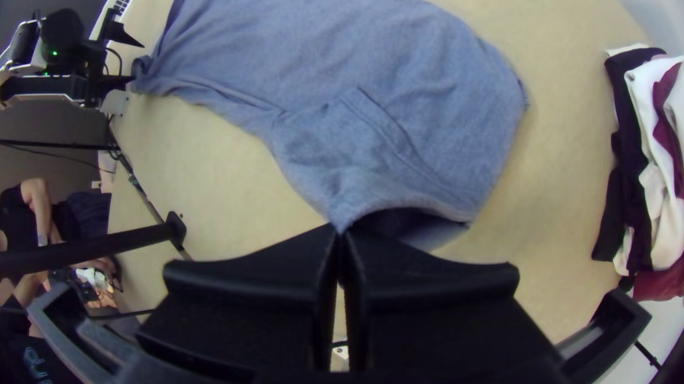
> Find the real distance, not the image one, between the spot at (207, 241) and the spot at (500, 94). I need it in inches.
16.0 in.
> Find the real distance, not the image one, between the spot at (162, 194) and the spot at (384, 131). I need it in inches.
14.3 in.
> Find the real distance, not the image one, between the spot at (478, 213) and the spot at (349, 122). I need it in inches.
6.3 in.
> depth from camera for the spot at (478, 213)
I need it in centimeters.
22.8 cm.
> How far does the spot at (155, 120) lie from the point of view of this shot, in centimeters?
34.0 cm.
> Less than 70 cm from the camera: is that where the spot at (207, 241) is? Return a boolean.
True
